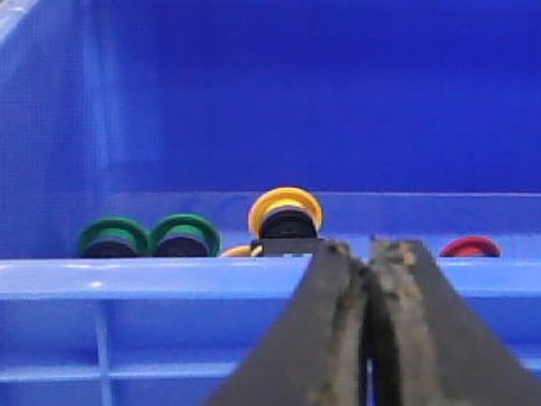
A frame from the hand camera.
When you look at this photo, can you tell me which of the two, the blue crate at (x=220, y=279) or the yellow button at (x=283, y=212), is positioned farther away from the camera that took it? Tell me briefly. -> The yellow button is the farther one.
Find the depth of the spot at (x=352, y=234). [cm] Tell me briefly. -> The depth is 51.4 cm.
how far is the yellow button at (x=283, y=212) from the blue crate at (x=220, y=279) in real life
[cm] Tell me briefly. -> That's roughly 22.1 cm.
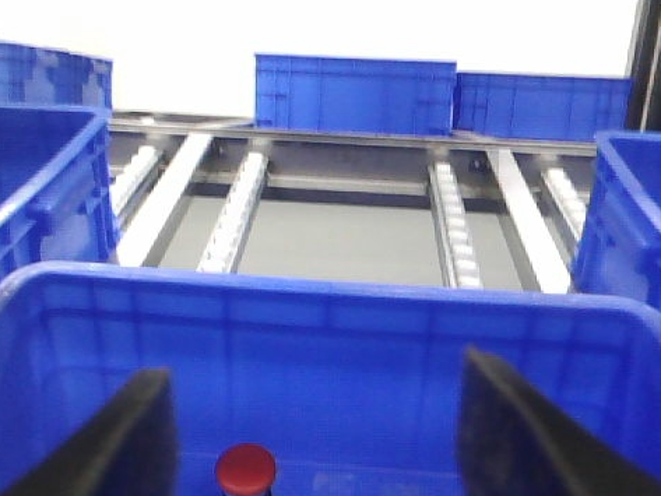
When you look at this photo, can you tell me which of the two, the spot at (x=182, y=380) or the red button at (x=245, y=474), is positioned farther away from the camera that took it? Tell me briefly. -> The spot at (x=182, y=380) is the farther one.
Find the depth of the spot at (x=376, y=70). [cm] Tell me briefly. -> The depth is 144.5 cm.
how far is the spot at (x=31, y=53) from the red button at (x=245, y=474) in real life
[cm] Tell me briefly. -> That's roughly 134.4 cm.
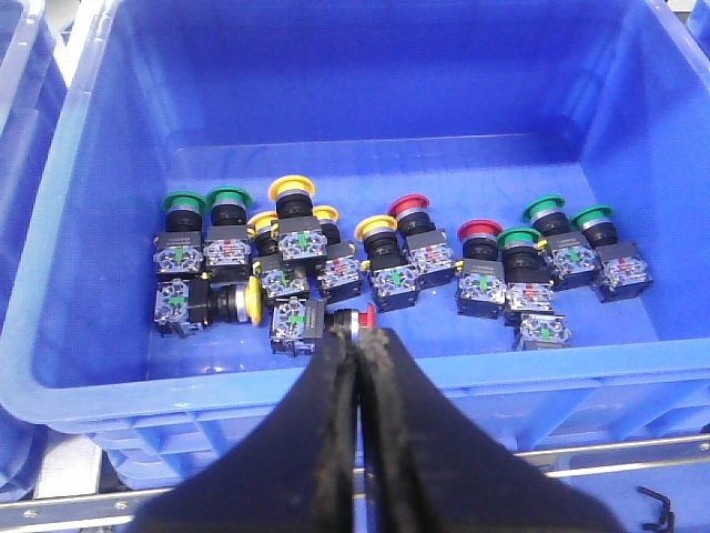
When you look at this photo, can you tell me which of the two, the blue crate at (x=255, y=393) or the yellow-capped button at (x=295, y=183), is positioned farther away from the camera that took it? Tell me briefly. -> The yellow-capped button is the farther one.
Find the depth of the spot at (x=365, y=205). [cm] Tell me briefly. -> The depth is 50.2 cm.
how far is the blue crate at (x=255, y=393) from the spot at (x=446, y=332) in real life
[cm] Tell me briefly. -> That's roughly 22.8 cm.
